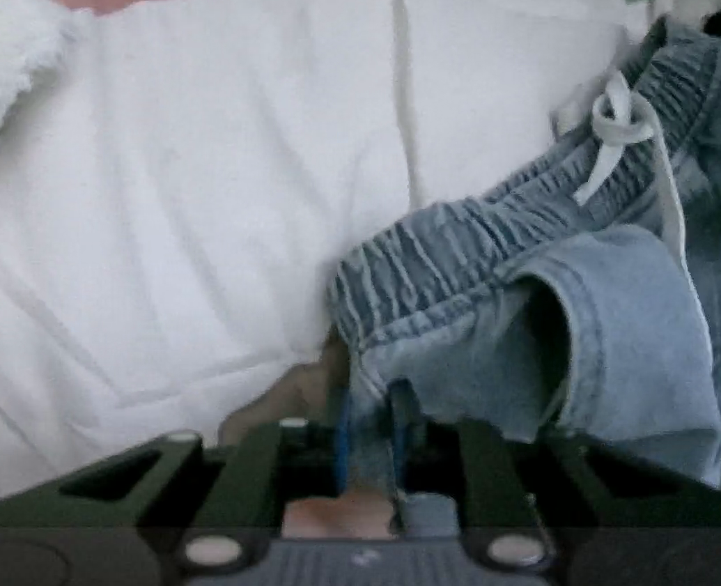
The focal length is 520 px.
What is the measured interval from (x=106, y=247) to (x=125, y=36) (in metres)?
0.077

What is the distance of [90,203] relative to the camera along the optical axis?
0.515 feet

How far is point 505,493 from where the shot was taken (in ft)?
0.242

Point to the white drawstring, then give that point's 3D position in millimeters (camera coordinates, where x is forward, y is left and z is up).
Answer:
[614, 128], at (230, -128, 82)

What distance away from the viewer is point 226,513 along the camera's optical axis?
7.0 cm

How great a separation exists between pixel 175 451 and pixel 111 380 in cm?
9.4

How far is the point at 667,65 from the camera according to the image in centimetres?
24.0

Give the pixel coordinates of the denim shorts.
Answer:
(614, 288)

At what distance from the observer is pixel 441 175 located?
22.9 centimetres

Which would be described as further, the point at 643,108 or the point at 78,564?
the point at 643,108

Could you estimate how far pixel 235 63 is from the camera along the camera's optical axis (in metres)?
0.179

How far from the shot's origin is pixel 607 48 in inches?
11.40

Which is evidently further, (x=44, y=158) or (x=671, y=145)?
(x=671, y=145)

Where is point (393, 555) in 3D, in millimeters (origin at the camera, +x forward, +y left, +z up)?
(61, -4, -34)

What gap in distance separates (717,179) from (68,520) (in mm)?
288

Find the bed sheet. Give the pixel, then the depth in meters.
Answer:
(204, 176), 0.178 meters

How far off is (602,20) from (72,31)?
0.317 m

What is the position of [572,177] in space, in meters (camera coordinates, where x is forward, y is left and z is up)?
(0.242, -0.107, 0.058)

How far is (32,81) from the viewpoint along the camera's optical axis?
125 mm

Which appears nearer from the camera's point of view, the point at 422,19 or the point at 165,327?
the point at 165,327
